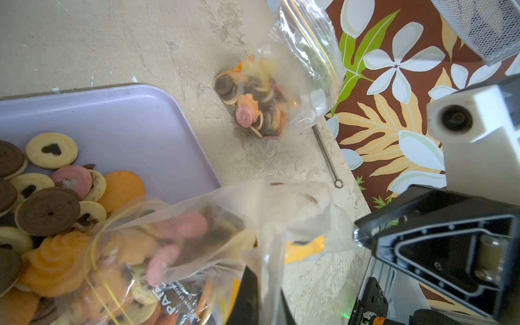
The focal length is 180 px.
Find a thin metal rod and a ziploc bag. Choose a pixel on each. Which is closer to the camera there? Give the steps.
Thin metal rod: pixel (338, 183), depth ≈ 44.1 cm
Ziploc bag: pixel (282, 88), depth ≈ 26.2 cm
Depths: 26.2 < 44.1
Answer: ziploc bag
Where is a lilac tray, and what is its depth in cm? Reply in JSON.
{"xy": [127, 125], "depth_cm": 20.3}
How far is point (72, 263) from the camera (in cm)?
12.8
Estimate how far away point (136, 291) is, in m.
0.14
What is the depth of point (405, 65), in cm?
40.7
